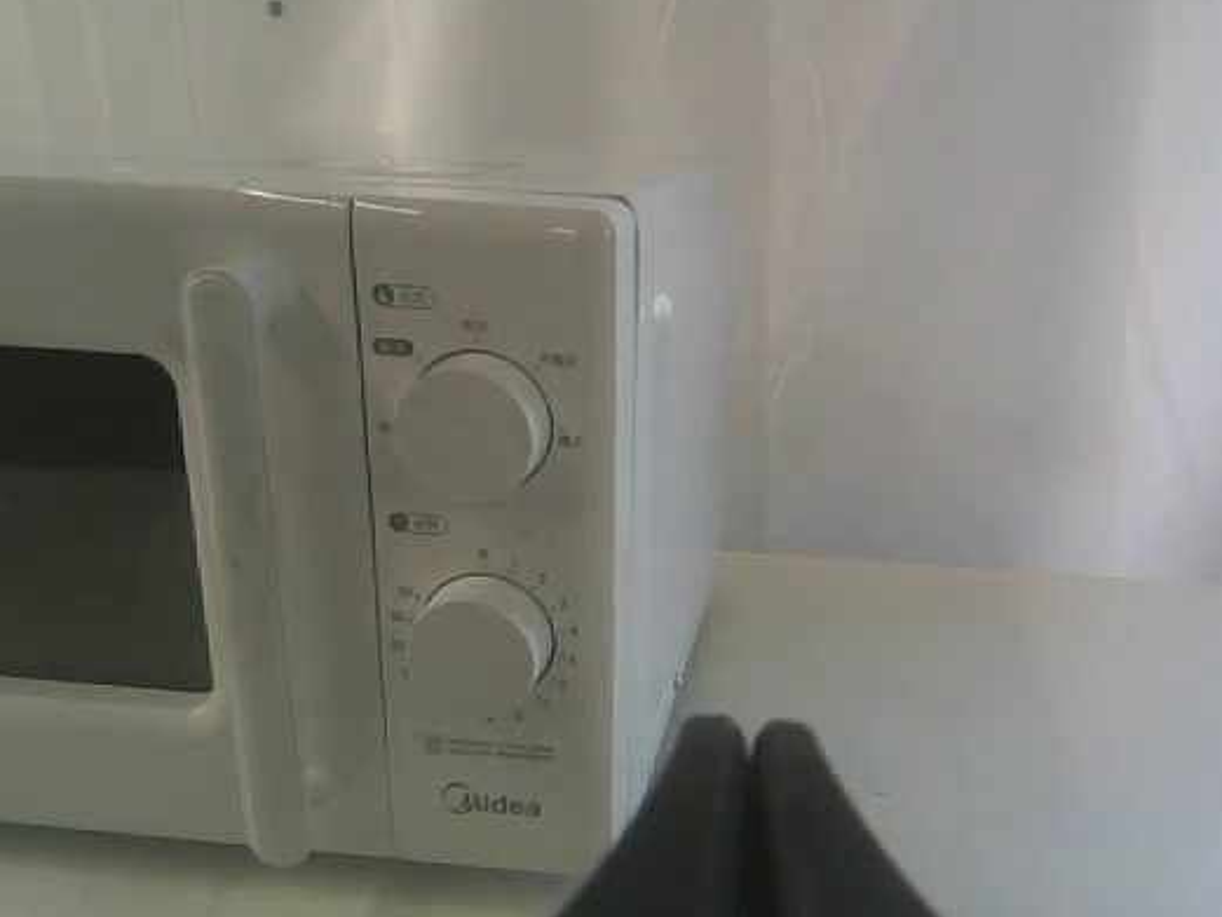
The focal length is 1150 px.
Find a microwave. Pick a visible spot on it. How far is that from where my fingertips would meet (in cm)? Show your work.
Where the fingertips would meet: at (742, 807), depth: about 12.0 cm
Microwave: at (507, 526), depth: about 31.8 cm
Forward = object depth - fingertip depth = 31.8 - 12.0 = 19.8 cm
Right of the fingertips: about -6.5 cm
Down from the fingertips: about -2.5 cm
Total distance = sqrt(forward^2 + right^2 + down^2) = sqrt(19.8^2 + (-6.5)^2 + (-2.5)^2) = 21.0 cm
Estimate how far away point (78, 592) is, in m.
0.349
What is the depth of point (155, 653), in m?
0.352
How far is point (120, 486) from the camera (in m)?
0.337
